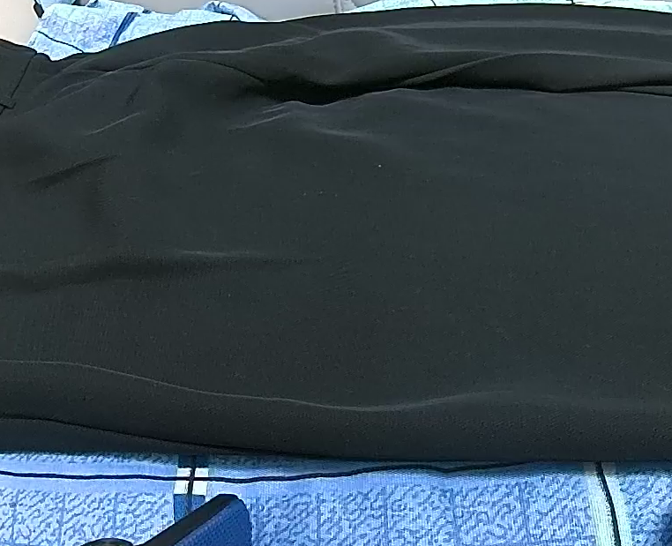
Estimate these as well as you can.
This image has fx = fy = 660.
<question>Could you check which is nearer to the camera, point (325, 220) or point (294, 49)? Format: JSON</question>
<answer>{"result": "point (325, 220)"}</answer>
<question>Say which is more distant from the camera: point (517, 248) or point (308, 445). Format: JSON</question>
<answer>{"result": "point (517, 248)"}</answer>
<question>Need depth of point (167, 391) from the camera. Give it in cm. Format: JSON</question>
<answer>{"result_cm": 16.2}</answer>
<question>Let me know the depth of point (363, 195). Give it in cm. Format: JSON</question>
<answer>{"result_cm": 21.8}</answer>
<question>Report the depth value at point (322, 431). Give it in cm. Format: JSON</question>
<answer>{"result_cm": 15.0}</answer>
<question>Point (294, 49) to point (363, 195), how far? Give it in cm. Format: JSON</question>
<answer>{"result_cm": 12.8}</answer>
